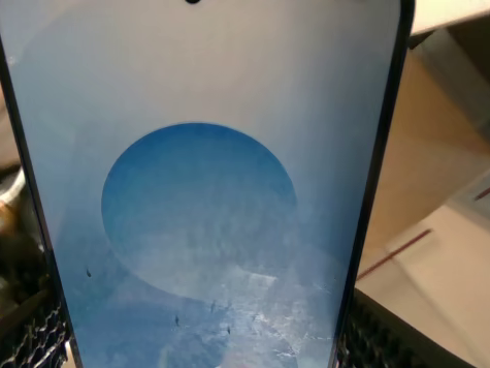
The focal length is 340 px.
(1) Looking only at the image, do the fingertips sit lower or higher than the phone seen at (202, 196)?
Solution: lower
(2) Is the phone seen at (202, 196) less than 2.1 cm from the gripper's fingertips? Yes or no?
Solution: no
